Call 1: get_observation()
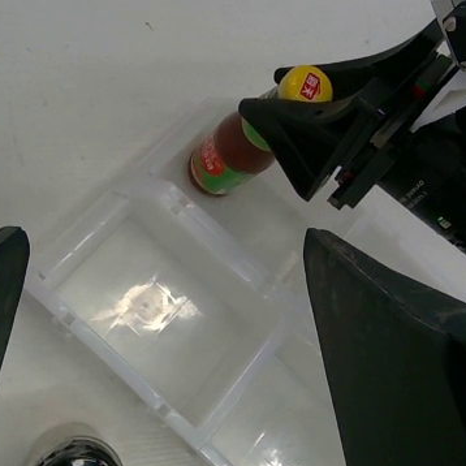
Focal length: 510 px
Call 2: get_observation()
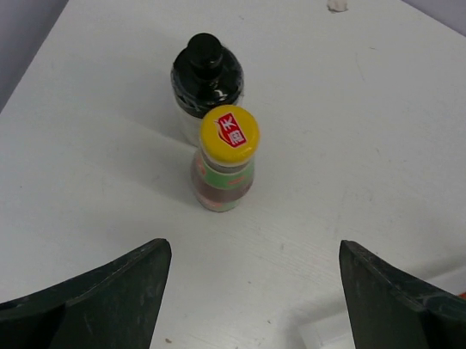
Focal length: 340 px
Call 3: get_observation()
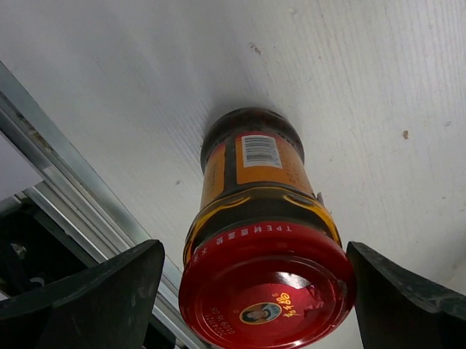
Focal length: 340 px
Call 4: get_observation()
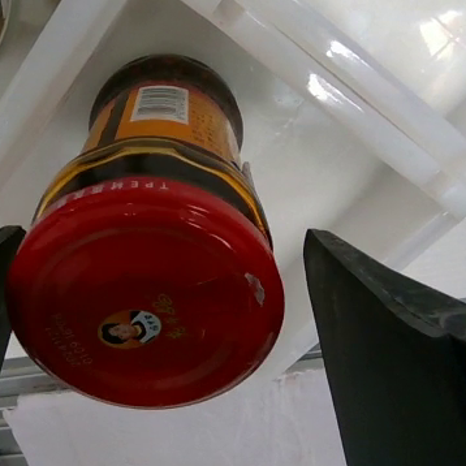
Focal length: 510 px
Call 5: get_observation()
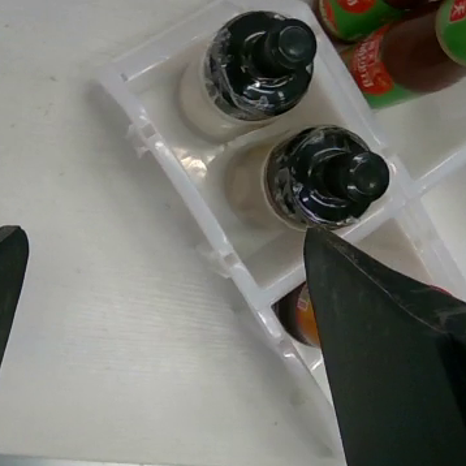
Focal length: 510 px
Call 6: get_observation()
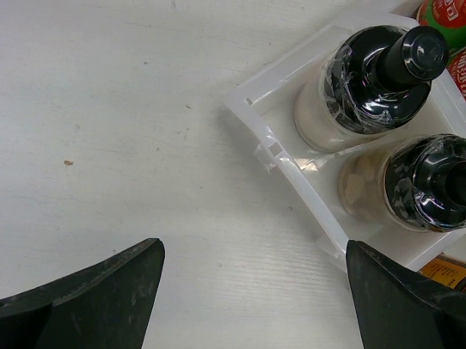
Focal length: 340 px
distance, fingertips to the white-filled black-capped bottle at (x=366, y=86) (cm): 10.5
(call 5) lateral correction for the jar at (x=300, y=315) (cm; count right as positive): 8.2
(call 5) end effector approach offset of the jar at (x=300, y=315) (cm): 6.2
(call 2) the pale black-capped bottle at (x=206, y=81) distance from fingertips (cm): 15.9
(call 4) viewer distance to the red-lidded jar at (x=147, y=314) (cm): 11.5
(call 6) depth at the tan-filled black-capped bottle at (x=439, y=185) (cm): 18.4
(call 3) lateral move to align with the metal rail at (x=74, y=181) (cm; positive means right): -13.3
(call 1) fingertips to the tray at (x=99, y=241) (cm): 29.4
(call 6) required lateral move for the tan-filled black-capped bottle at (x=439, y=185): right
